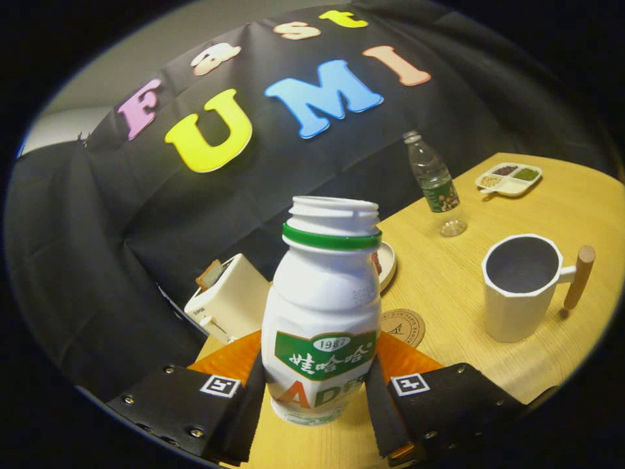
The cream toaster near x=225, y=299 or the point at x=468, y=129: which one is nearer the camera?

It's the cream toaster near x=225, y=299.

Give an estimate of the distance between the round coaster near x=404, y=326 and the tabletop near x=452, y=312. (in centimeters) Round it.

Around 7 cm.

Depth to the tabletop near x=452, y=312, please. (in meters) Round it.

0.21 m or so.

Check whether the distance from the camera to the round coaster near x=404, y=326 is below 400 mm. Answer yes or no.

Yes.

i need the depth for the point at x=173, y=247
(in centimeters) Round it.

70 cm.

